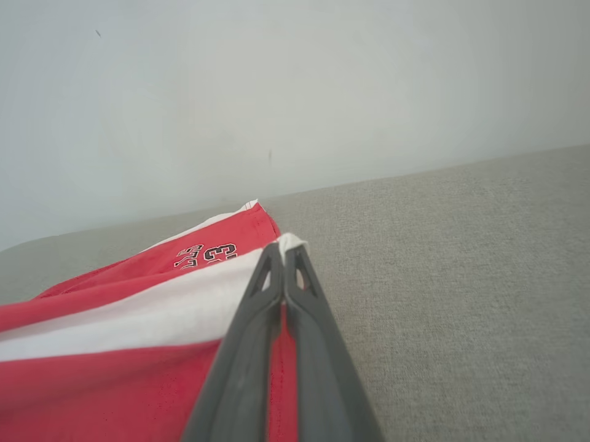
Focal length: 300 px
<question>Is pixel (343, 152) at a shallower depth than pixel (441, 65)?</question>
<answer>no</answer>
<question>Which lies at the greater depth: pixel (345, 212) or pixel (548, 68)? Answer in a sentence.</question>
<answer>Of pixel (345, 212) and pixel (548, 68), the more remote from the camera is pixel (548, 68).</answer>
<question>So how far away from us is pixel (108, 183) in this picture? Answer in a sentence.</question>
<answer>Relative to the camera, pixel (108, 183) sits at a depth of 609 mm.</answer>
